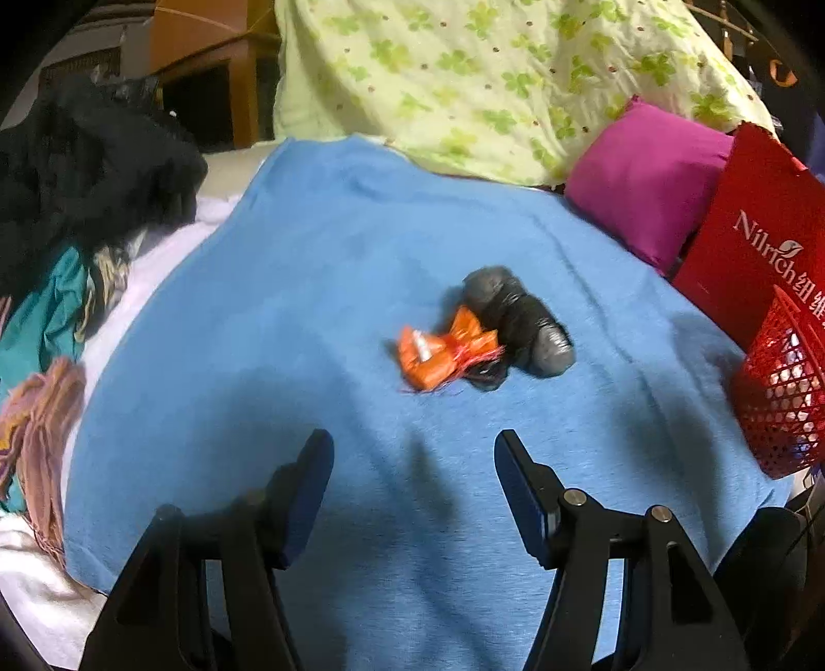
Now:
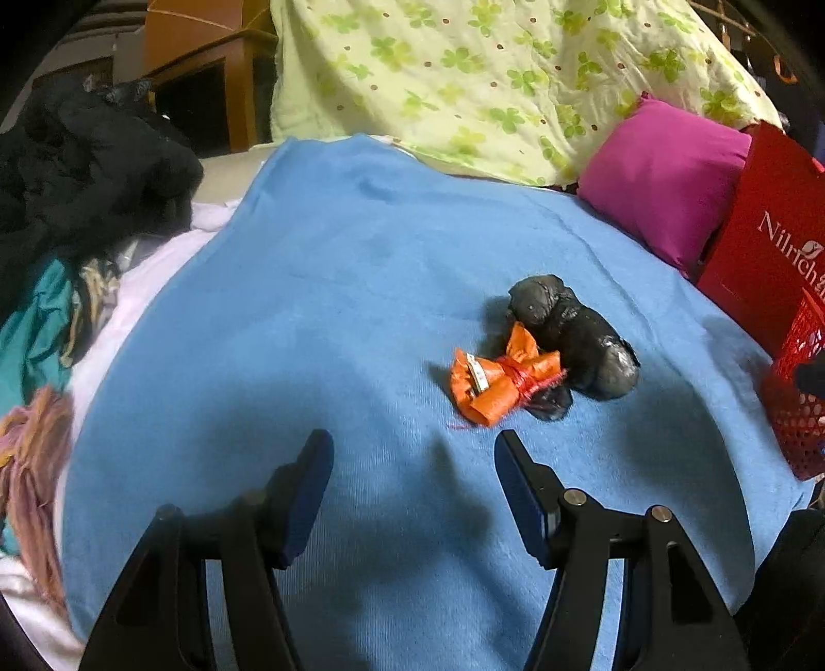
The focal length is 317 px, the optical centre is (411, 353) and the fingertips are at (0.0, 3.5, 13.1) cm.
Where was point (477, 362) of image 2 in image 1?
[422, 337]
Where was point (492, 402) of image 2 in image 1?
[430, 370]
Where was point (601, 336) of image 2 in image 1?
[536, 318]
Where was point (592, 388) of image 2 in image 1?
[531, 366]
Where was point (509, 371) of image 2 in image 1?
[450, 346]
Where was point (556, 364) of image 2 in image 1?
[492, 341]
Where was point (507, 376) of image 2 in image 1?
[448, 349]
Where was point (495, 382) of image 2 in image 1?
[436, 354]
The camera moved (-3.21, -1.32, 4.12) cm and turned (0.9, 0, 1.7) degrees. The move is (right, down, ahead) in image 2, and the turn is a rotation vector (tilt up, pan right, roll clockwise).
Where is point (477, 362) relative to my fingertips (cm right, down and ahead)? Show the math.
Same point in image 1: (422, 337)
Lens distortion: small
Corrected for the turn = (422, 337) rotated by (-0.9, 0, -1.7) degrees = (422, 342)
Disparity in x = 422 - 477 = -55 px
Pixels from centre = 422 - 411 = 11 px
Depth = (focal length × move right - pixels from centre × move ahead) / disparity = (317 × (-3.21) - 11 × 4.12) / (-55) = (-1017.57 - 45.32) / (-55) = -1062.89 / (-55) = 19.3 cm
Right of the camera = (x - centre x) × depth / focal length = (477 - 411) × 19.3 / 317 = 4.0 cm
Down from the camera = (y - centre y) × depth / focal length = (362 - 353) × 19.3 / 317 = 0.5 cm
Offset = (right, down, depth) - fingertips = (4.0, 0.5, 19.3) - (0.0, 3.5, 13.1) = (4.0, -3.0, 6.2) cm
Between the fingers? no
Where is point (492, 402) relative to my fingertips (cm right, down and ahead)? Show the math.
Same point in image 1: (430, 370)
Lens distortion: small
Corrected for the turn = (430, 370) rotated by (-0.9, 0, -1.7) degrees = (431, 374)
Disparity in x = 431 - 492 = -61 px
Pixels from centre = 431 - 411 = 20 px
Depth = (focal length × move right - pixels from centre × move ahead) / disparity = (317 × (-3.21) - 20 × 4.12) / (-61) = (-1017.57 - 82.4) / (-61) = -1099.97 / (-61) = 18.0 cm
Right of the camera ≈ 4.7 cm
Down from the camera ≈ 2.9 cm
Offset = (right, down, depth) - fingertips = (4.7, 2.9, 18.0) - (0.0, 3.5, 13.1) = (4.7, -0.6, 4.9) cm
Between the fingers? no
